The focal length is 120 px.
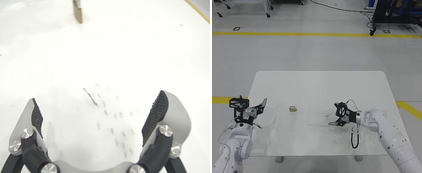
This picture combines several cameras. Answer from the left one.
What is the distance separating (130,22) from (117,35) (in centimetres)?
5.7

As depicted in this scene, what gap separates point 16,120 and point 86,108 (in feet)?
0.379

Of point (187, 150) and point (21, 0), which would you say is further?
point (21, 0)

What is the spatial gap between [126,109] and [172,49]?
174 mm

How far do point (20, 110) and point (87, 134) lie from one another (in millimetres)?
119

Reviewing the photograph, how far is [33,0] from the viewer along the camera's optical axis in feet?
1.011

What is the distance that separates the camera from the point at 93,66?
0.745 feet

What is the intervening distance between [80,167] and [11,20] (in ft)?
1.186

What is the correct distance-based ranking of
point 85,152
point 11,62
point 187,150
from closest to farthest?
point 85,152 → point 187,150 → point 11,62

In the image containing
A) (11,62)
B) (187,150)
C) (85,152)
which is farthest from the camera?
(11,62)

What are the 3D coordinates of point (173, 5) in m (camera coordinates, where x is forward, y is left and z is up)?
(0.356, -0.190, 0.224)

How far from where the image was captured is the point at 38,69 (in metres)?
0.213

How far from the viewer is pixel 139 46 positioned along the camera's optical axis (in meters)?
0.264

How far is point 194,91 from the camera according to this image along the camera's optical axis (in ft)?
0.757

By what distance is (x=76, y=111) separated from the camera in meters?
0.185

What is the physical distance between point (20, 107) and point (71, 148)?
0.358 feet

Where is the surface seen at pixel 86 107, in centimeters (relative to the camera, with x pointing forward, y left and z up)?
(18.9, 2.8, -3.5)

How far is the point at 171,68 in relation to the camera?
24.8cm

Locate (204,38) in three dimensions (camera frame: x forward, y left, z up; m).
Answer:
(0.307, -0.234, 0.114)

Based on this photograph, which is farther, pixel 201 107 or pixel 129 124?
pixel 201 107

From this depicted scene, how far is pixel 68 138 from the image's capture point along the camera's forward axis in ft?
0.544

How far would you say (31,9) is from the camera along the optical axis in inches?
11.44
